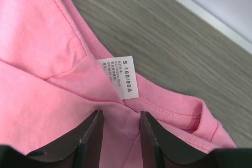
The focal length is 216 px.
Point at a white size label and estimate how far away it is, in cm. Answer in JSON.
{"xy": [118, 77], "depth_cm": 15.4}
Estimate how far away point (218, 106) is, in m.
0.17
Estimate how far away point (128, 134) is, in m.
0.15
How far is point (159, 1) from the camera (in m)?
0.17
